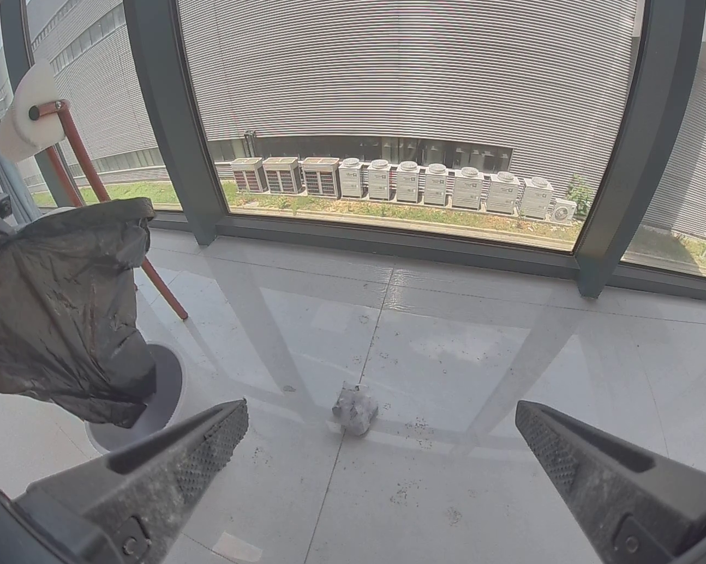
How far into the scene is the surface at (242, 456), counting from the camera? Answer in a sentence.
That's 0.547 meters.
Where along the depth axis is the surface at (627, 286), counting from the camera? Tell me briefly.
Estimated at 0.734 meters.
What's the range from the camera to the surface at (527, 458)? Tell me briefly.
Depth: 0.471 meters.
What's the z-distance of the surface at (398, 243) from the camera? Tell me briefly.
Maybe 0.944 meters.
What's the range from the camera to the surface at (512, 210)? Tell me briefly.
0.813 meters or so.
